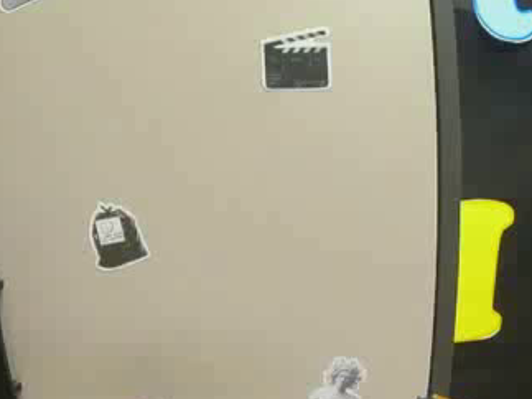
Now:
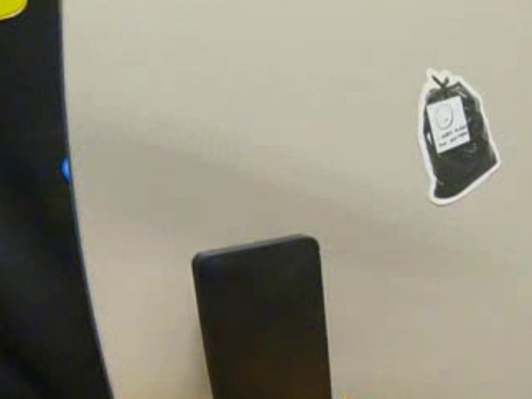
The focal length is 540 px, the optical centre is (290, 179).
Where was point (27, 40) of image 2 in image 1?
out of view
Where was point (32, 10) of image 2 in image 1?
out of view
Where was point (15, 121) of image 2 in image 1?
out of view
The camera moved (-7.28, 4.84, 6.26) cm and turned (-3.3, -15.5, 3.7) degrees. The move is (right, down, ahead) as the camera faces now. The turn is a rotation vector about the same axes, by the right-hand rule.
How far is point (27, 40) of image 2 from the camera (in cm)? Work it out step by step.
Same point in image 1: out of view, so can't triangulate
Depth: about 82.6 cm
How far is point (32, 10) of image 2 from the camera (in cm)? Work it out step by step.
Same point in image 1: out of view, so can't triangulate
Depth: about 82.7 cm
